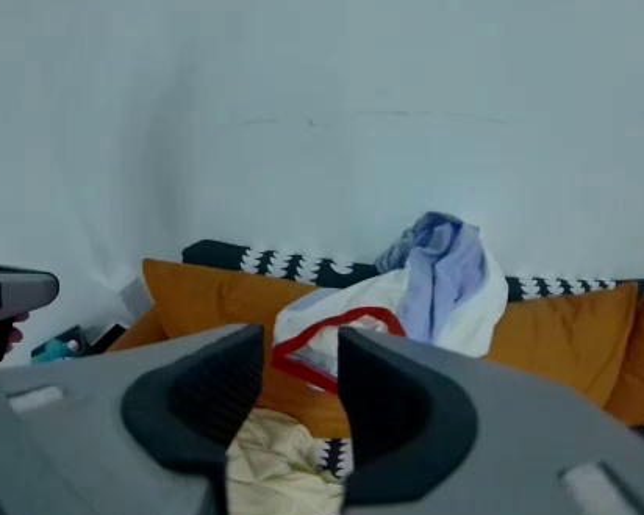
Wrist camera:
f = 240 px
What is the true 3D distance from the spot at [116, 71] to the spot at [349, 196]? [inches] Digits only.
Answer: 25.7
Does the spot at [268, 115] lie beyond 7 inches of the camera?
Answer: Yes.
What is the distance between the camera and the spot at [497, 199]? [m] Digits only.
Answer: 0.348
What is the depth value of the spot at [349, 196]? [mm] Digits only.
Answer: 414
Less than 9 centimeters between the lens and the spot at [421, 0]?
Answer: No.
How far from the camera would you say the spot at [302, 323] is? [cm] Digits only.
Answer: 33.4
